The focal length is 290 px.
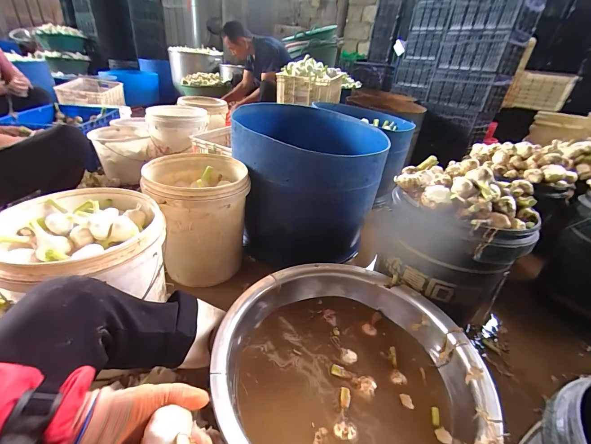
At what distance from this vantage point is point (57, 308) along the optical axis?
1.392ft

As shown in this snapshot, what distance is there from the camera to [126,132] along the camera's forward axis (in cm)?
165.0

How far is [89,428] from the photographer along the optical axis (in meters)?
0.303

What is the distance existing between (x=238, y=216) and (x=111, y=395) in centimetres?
63.3

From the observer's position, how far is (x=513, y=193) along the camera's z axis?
29.79 inches

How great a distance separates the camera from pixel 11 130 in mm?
1165

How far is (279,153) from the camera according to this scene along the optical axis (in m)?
0.908

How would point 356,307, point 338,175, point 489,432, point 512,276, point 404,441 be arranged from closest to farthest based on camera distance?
point 489,432 → point 404,441 → point 356,307 → point 338,175 → point 512,276

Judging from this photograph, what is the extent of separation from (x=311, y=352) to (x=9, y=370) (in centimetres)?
57.1

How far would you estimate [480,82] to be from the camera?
6.777 feet

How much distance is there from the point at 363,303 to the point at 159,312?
21.83 inches

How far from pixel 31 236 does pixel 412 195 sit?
92.5 centimetres

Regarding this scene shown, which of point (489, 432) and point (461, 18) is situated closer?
point (489, 432)

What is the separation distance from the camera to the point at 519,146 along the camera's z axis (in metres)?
1.094

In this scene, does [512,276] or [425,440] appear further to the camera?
[512,276]

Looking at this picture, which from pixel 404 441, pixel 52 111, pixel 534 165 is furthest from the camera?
pixel 52 111

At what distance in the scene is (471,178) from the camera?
73.5cm

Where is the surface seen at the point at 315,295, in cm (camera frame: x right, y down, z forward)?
(5.9, 22.4, 87.2)

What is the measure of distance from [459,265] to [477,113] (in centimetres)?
191.7

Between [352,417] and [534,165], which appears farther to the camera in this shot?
[534,165]

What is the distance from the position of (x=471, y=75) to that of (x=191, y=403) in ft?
8.404

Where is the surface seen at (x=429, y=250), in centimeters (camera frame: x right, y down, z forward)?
(35.3, 7.5, 75.5)

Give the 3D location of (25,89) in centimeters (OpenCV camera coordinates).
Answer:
(-155.8, -76.4, 165.5)
